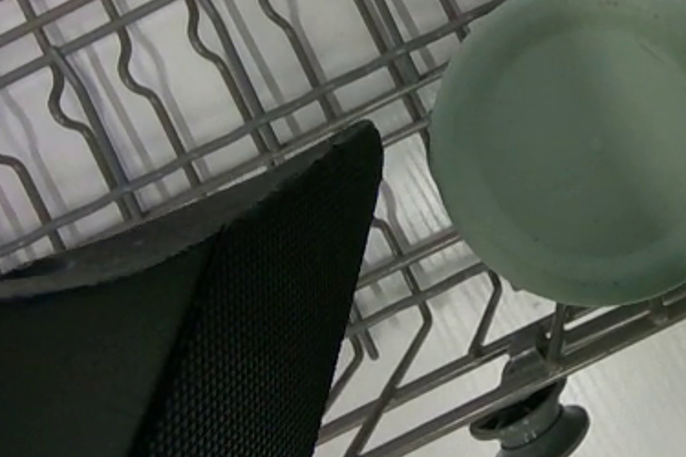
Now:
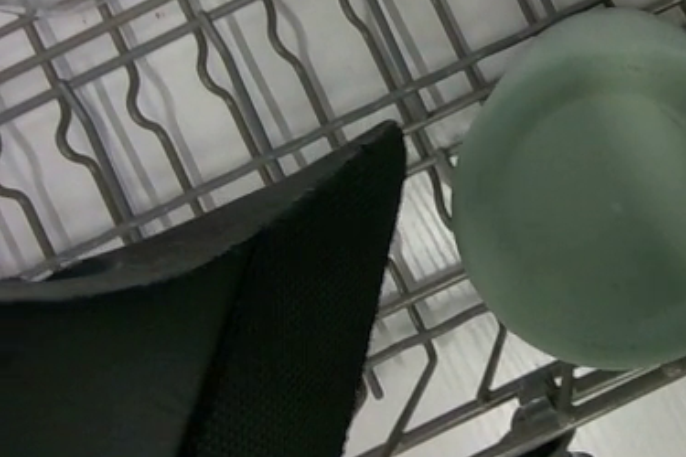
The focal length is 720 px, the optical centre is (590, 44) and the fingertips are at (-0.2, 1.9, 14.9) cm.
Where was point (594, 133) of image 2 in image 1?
[571, 69]
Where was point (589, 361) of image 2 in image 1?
[571, 297]
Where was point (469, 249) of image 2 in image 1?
[448, 187]
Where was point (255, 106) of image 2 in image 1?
[247, 71]
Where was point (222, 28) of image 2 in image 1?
out of view
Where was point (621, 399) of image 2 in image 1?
[610, 347]
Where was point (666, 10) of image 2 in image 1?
out of view
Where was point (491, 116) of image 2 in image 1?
[467, 55]
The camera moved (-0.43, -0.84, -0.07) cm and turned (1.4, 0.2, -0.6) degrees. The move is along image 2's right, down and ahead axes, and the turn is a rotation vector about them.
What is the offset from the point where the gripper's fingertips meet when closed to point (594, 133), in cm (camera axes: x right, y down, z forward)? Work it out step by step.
In image 1: (571, 69)
Lens distortion: small
With the camera's turn undone = (571, 69) rotated by (-1.4, -0.2, 0.6) degrees = (568, 86)
Shift in y = 86 - 133 = -47 px
Pixels from centre = 86 - 44 = 42 px
Depth = (focal length · move down - pixels from centre · move ahead) / shift = (720 · (-0.84) - 42 · (-0.07)) / (-47) = (-604.8 - (-2.94)) / (-47) = -601.86 / (-47) = 12.8 cm
Right of the camera = (x - centre x) · depth / focal length = (594 - 590) · 12.8 / 720 = 0.1 cm
Down from the camera = (y - centre y) · depth / focal length = (133 - 44) · 12.8 / 720 = 1.6 cm
From the fingertips = (right, down, depth) - fingertips = (0.1, 1.6, 12.8) - (-0.2, 1.9, 14.9) = (0.3, -0.3, -2.1) cm
Would the fingertips close on that exact spot? no
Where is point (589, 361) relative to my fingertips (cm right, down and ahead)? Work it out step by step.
In image 1: (571, 297)
Lens distortion: small
With the camera's turn undone = (571, 297) rotated by (-1.4, -0.2, 0.6) degrees = (566, 317)
Shift in y = 317 - 361 = -44 px
Pixels from centre = 317 - 44 = 273 px
Depth = (focal length · move down - pixels from centre · move ahead) / shift = (720 · (-0.84) - 273 · (-0.07)) / (-44) = (-604.8 - (-19.11)) / (-44) = -585.69 / (-44) = 13.3 cm
Right of the camera = (x - centre x) · depth / focal length = (589 - 590) · 13.3 / 720 = 0.0 cm
Down from the camera = (y - centre y) · depth / focal length = (361 - 44) · 13.3 / 720 = 5.9 cm
From the fingertips = (right, down, depth) - fingertips = (0.0, 5.9, 13.3) - (-0.2, 1.9, 14.9) = (0.2, 4.0, -1.6) cm
Would the fingertips close on that exact spot? maybe
